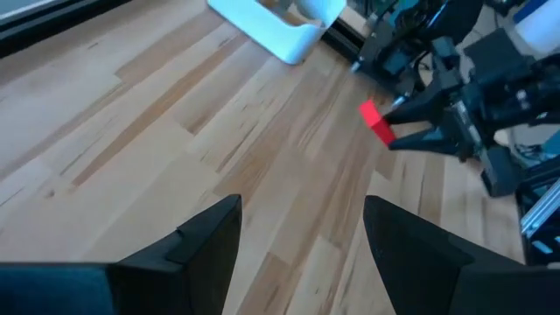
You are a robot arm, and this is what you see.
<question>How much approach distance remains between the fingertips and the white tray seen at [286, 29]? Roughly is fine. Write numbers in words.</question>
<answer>Thirty-five centimetres.</answer>
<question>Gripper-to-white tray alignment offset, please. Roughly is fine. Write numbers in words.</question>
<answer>Left one centimetre, then up nine centimetres.</answer>
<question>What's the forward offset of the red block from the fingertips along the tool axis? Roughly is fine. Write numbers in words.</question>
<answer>Twenty-two centimetres.</answer>
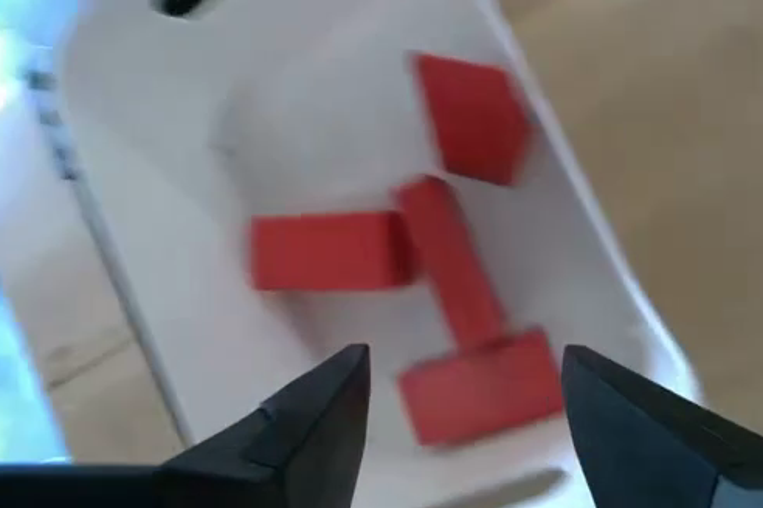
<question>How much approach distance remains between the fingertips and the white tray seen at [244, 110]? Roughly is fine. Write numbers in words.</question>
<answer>Fifteen centimetres.</answer>
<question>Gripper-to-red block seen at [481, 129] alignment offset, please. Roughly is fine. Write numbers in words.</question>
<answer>Right one centimetre, then up five centimetres.</answer>
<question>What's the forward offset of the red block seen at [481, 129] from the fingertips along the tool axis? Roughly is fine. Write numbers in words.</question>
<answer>Seven centimetres.</answer>
